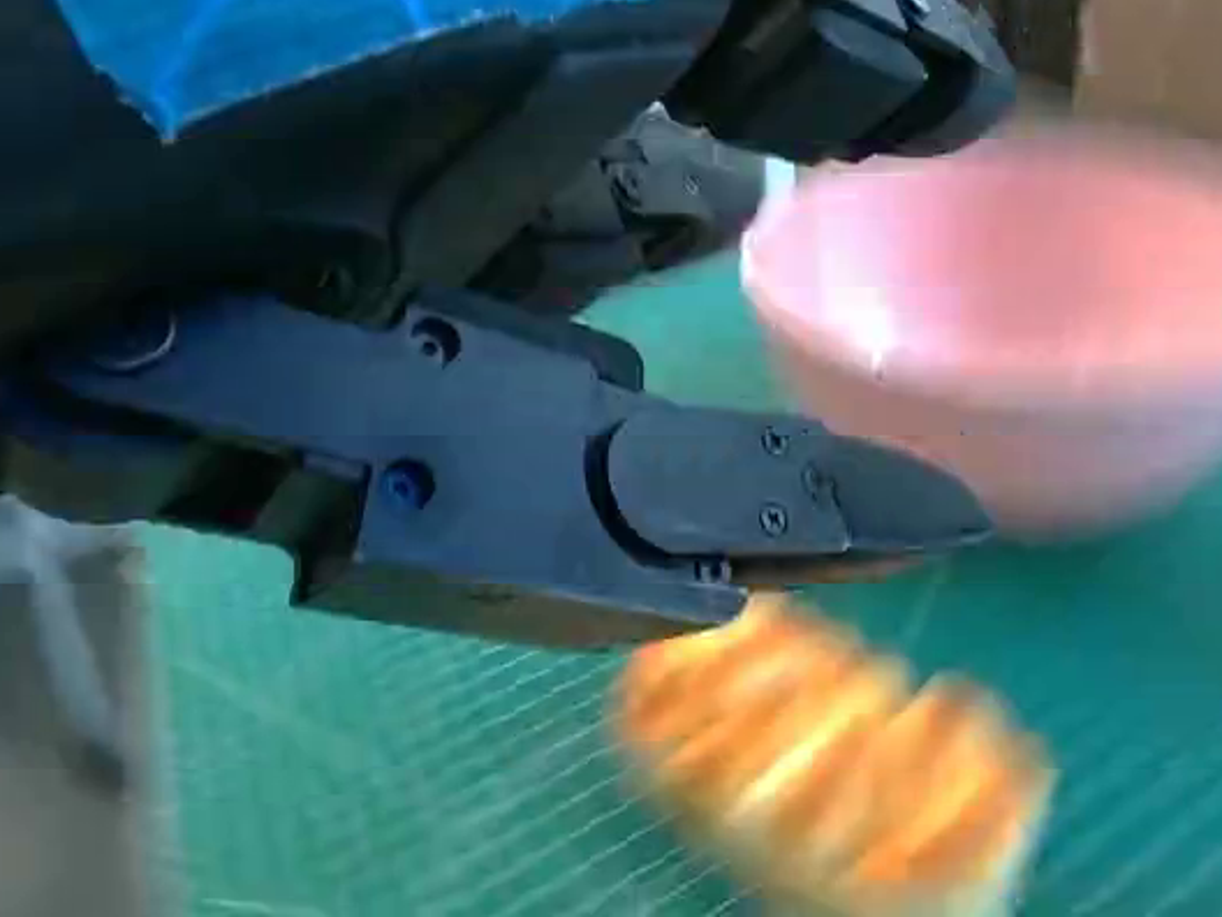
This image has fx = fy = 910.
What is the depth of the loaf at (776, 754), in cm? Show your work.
Real size ≈ 11.5 cm
Edge pixels: (615, 681), (1024, 867)
Size in the image = √((1024 - 615)² + (867 - 681)²) = 449 px
Distance = focal length × real size / size in the image = 910 × 11.5 / 449 = 23.3 cm
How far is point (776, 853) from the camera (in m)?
0.213
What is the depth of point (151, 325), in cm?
6.4
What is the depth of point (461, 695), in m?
0.292
